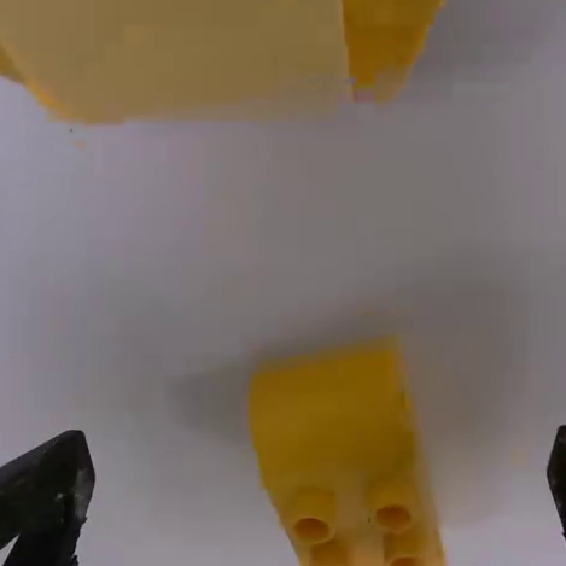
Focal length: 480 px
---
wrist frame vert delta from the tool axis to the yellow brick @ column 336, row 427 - Up by 11 mm
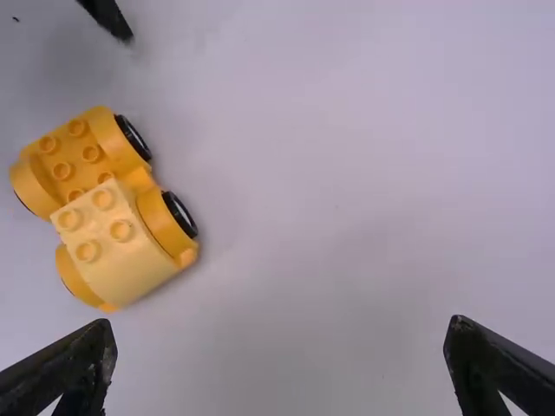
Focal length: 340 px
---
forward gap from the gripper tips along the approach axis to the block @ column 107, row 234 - 53 mm
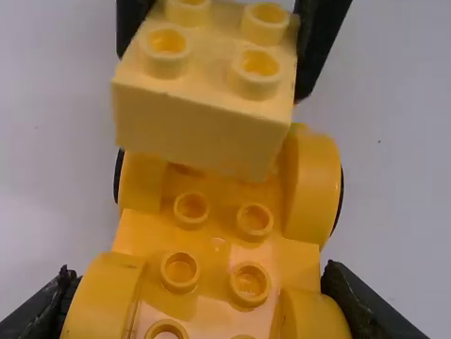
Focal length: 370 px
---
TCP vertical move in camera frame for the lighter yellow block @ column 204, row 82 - Up
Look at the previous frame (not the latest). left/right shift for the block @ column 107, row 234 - Left by 72 mm
